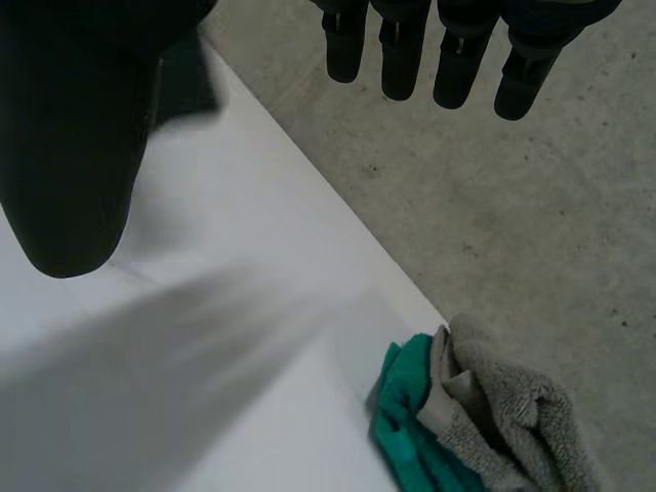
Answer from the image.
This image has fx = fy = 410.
How distant is pixel 383,199 from the grey towel located at 513,411? Answer in centimeters. 47.7 cm or so.
How far back from the lens is the grey towel located at 513,411? Answer in centimeters. Close to 25.5 cm.
dist pixel 347,432 to pixel 262,51? Answer in centimeters. Around 66.1 cm, point to point.
Which is the more faraway one, pixel 226,380 or pixel 347,432? Pixel 347,432 is further away.
For pixel 262,51 and pixel 181,477, whose distance to the camera is larger? That's pixel 262,51.
In this image, is pixel 383,199 over 30 cm away from the camera? Yes or no? yes
Between pixel 181,477 and pixel 185,324, what's the distance? Answer in centimeters. Roughly 8.8 cm.
Depth of pixel 249,194 minus depth of pixel 185,324? Answer in centimeters. 18.7 cm behind.
